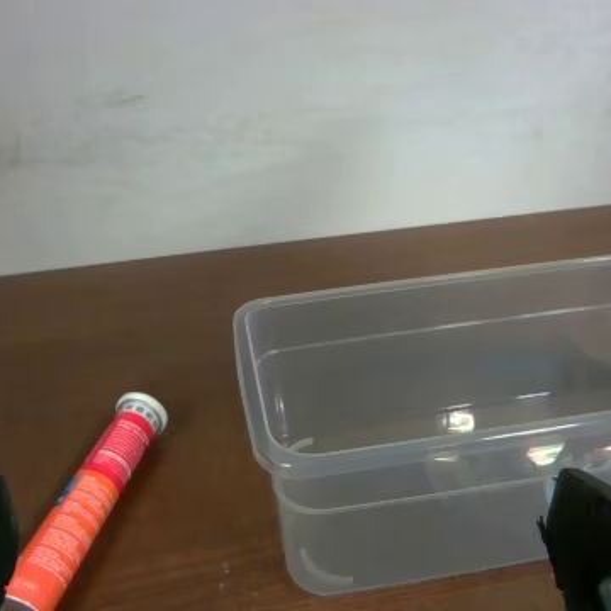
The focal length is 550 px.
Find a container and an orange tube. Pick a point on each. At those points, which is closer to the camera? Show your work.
Container: at (438, 387), depth ≈ 36.1 cm
Orange tube: at (50, 560), depth ≈ 25.9 cm
Compare the depths: 25.9 < 36.1
Closer to the camera: orange tube
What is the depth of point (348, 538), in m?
0.24
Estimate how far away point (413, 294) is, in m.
0.33
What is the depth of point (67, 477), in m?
0.34
